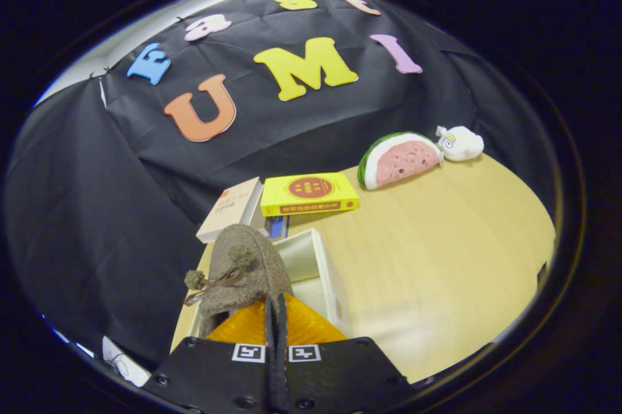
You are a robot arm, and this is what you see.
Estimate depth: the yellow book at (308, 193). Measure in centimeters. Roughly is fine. 52 centimeters
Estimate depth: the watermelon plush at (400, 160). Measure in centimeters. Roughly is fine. 45 centimeters
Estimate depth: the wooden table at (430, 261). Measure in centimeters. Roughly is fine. 27 centimeters
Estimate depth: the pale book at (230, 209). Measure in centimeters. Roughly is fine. 59 centimeters
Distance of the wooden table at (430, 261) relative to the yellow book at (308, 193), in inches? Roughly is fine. 15 inches
